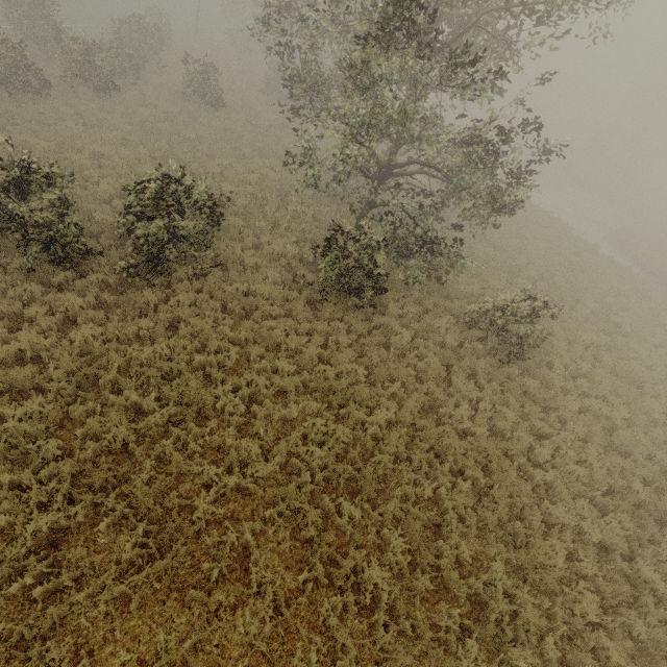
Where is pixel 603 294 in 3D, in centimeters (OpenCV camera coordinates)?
(1450, -209, 1788)

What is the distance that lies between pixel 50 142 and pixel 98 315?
10458mm

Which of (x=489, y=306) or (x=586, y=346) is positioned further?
(x=586, y=346)

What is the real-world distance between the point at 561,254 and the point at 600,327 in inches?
322

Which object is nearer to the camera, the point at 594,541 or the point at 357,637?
the point at 357,637

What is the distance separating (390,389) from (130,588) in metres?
6.46

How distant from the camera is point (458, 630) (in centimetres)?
566

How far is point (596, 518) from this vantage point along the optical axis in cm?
793

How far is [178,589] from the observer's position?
17.1 ft

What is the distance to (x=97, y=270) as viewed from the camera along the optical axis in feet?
30.3

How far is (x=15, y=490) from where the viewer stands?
5.48m

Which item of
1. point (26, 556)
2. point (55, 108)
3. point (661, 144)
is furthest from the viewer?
point (661, 144)

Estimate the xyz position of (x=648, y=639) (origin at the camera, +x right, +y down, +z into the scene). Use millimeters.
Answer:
(6041, 5861, 6391)

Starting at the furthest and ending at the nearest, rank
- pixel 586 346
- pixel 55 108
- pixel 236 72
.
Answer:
pixel 236 72
pixel 55 108
pixel 586 346

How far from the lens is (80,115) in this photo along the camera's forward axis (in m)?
16.4

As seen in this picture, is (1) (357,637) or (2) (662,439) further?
(2) (662,439)

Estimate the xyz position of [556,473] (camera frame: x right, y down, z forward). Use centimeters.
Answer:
(573, 361, 859)

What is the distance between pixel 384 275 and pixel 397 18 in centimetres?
611

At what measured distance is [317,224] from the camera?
48.6ft

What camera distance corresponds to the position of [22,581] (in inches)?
183

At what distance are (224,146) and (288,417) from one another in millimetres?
15745

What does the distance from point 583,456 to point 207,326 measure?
412 inches
